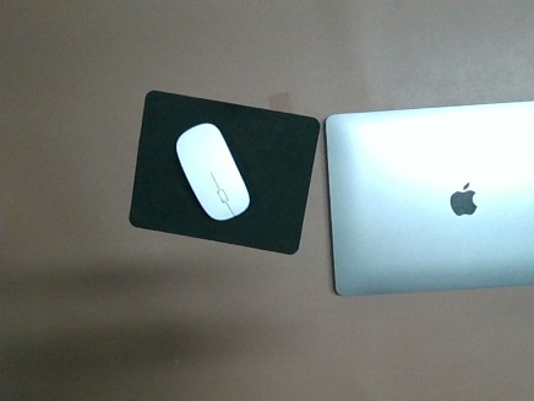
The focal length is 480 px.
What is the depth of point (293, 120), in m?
0.548
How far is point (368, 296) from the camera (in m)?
0.570
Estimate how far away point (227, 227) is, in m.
0.566
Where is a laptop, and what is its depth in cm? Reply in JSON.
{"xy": [456, 196], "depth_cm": 54.7}
